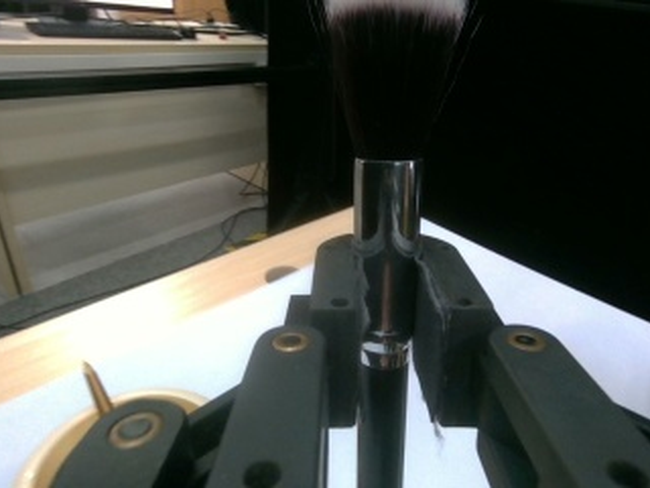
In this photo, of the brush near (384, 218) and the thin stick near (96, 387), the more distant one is the thin stick.
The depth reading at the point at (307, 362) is 2.6 inches.
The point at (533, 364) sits 2.5 inches from the camera.
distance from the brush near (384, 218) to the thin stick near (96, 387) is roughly 7.6 inches
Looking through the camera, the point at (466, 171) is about 47.1 inches away.
